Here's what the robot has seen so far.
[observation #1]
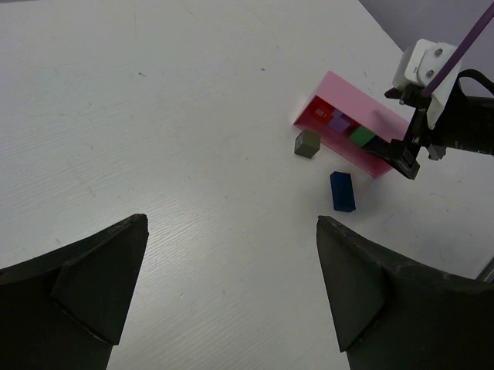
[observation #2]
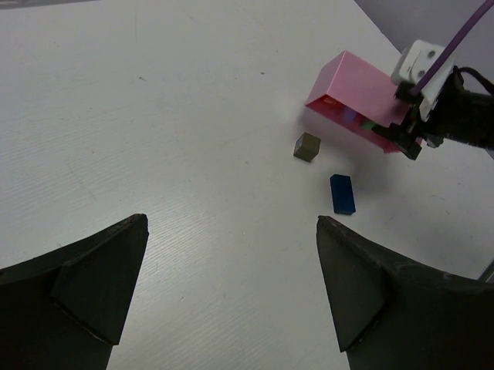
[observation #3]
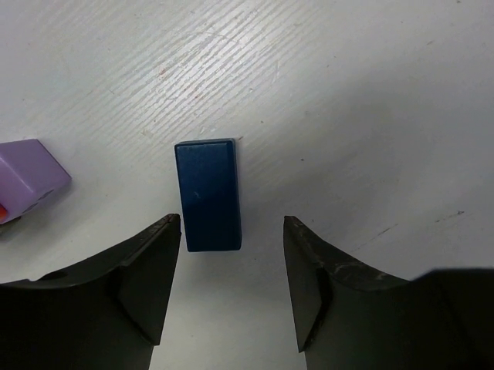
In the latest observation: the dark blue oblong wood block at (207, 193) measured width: 3.0 centimeters.
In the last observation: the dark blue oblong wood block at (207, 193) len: 6.0 centimeters.
